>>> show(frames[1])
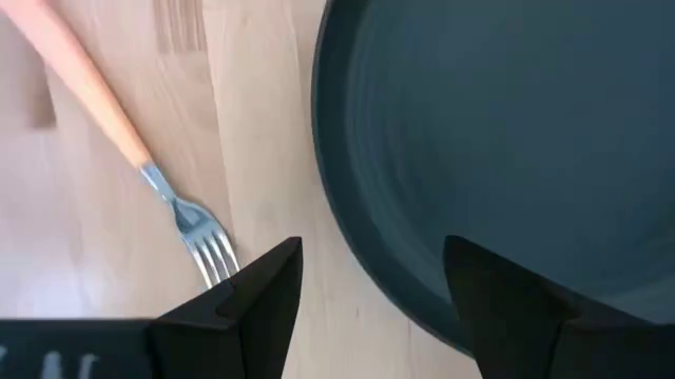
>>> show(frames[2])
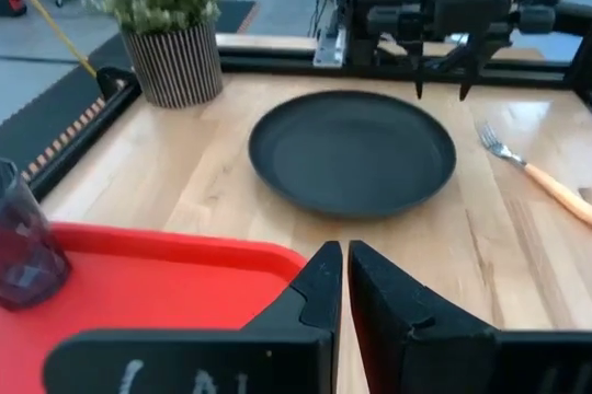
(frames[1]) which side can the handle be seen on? Left
